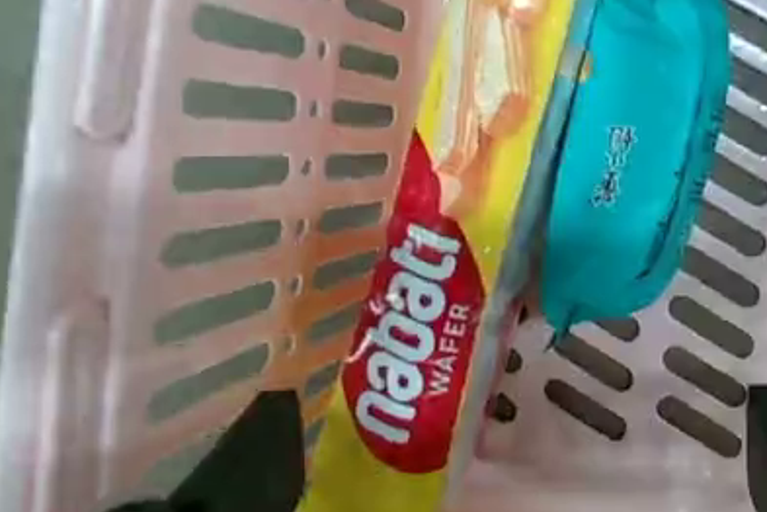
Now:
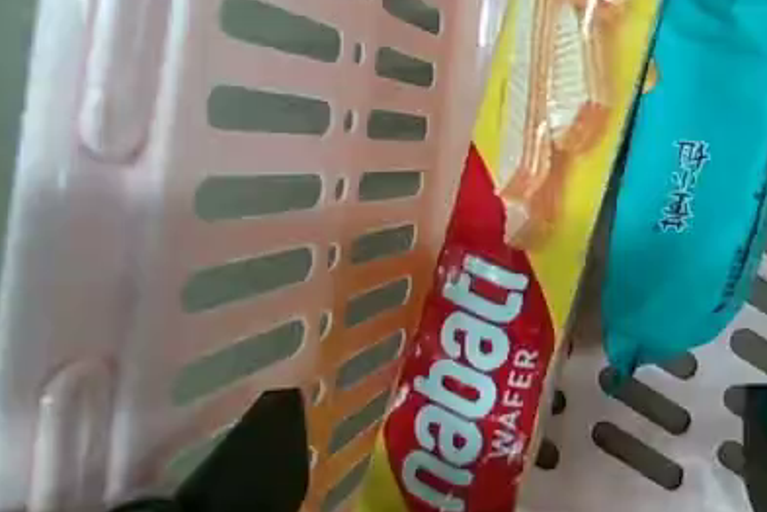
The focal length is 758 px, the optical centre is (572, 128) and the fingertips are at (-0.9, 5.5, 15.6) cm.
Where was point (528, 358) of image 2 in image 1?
[461, 311]
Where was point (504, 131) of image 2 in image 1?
[440, 117]
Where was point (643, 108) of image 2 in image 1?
[580, 96]
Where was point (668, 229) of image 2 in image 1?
[599, 204]
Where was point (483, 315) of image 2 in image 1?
[422, 274]
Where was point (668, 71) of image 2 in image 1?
[602, 63]
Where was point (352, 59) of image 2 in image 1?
[316, 55]
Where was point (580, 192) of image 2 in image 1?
[504, 170]
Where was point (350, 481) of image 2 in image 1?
[320, 422]
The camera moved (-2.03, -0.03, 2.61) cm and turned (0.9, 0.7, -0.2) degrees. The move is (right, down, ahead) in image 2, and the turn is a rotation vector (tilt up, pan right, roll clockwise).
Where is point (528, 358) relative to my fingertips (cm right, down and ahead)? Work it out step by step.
Match in image 1: (461, 311)
Lens distortion: small
Without the rotation = (461, 311) rotated by (-0.9, -0.7, 0.2) degrees = (450, 324)
Shift in x = 450 - 528 = -78 px
Pixels from centre = 450 - 572 = -122 px
Depth = (focal length × move right - pixels from centre × move ahead) / shift = (758 × (-2.03) - (-122) × 2.61) / (-78) = (-1538.74 - (-318.42)) / (-78) = -1220.32 / (-78) = 15.6 cm
Right of the camera = (x - centre x) × depth / focal length = (528 - 572) × 15.6 / 758 = -0.9 cm
Down from the camera = (y - centre y) × depth / focal length = (358 - 128) × 15.6 / 758 = 4.7 cm
Offset = (right, down, depth) - fingertips = (-0.9, 4.7, 15.6) - (-0.9, 5.5, 15.6) = (0.0, -0.8, 0.0) cm
If I closed now, would that point be between the fingertips? yes
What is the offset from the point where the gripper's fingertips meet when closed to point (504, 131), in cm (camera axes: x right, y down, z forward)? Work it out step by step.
Match in image 1: (440, 117)
Lens distortion: small
Without the rotation = (440, 117) rotated by (-0.9, -0.7, 0.2) degrees = (430, 128)
Shift in x = 430 - 504 = -74 px
Pixels from centre = 430 - 572 = -142 px
Depth = (focal length × move right - pixels from centre × move ahead) / shift = (758 × (-2.03) - (-142) × 2.61) / (-74) = (-1538.74 - (-370.62)) / (-74) = -1168.12 / (-74) = 15.8 cm
Right of the camera = (x - centre x) × depth / focal length = (504 - 572) × 15.8 / 758 = -1.4 cm
Down from the camera = (y - centre y) × depth / focal length = (131 - 128) × 15.8 / 758 = 0.1 cm
Offset = (right, down, depth) - fingertips = (-1.4, 0.1, 15.8) - (-0.9, 5.5, 15.6) = (-0.5, -5.4, 0.2) cm
If I closed now, would that point be between the fingertips? no
